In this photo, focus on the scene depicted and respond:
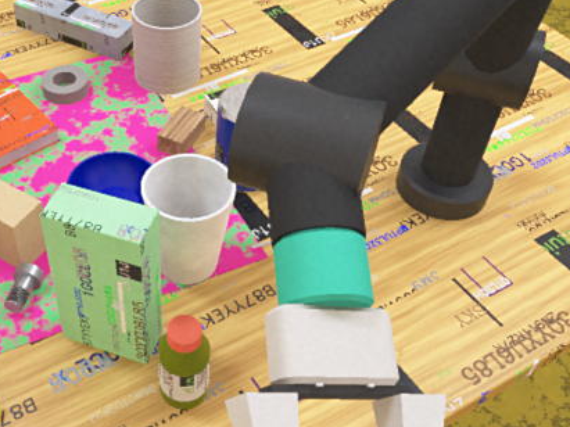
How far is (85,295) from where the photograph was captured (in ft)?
2.147

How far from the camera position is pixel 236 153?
487 mm

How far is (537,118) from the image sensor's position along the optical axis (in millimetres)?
1027

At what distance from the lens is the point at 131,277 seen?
0.615m

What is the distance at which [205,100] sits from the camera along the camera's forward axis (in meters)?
0.959

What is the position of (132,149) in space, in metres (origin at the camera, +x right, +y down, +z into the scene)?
(-0.189, -0.080, 0.912)

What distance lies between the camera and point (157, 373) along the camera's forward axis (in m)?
0.706

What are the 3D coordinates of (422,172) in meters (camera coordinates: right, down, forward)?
(0.153, -0.047, 0.884)

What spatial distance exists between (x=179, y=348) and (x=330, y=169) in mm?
237

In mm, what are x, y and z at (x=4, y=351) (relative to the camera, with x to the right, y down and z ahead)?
(-271, 135, 700)

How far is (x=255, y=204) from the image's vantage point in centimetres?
87.1

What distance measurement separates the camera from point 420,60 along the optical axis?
1.685 feet

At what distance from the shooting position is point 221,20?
112.5 cm
